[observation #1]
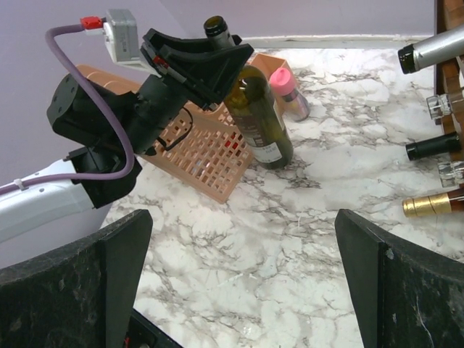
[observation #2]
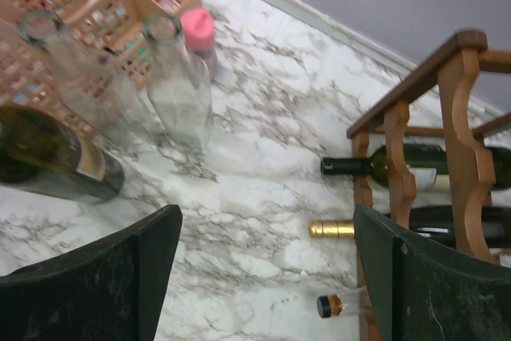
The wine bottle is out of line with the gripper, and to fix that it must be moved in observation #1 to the left.
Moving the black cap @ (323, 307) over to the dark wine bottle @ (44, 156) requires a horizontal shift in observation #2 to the left.
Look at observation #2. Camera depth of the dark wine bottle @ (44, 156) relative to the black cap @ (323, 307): closer.
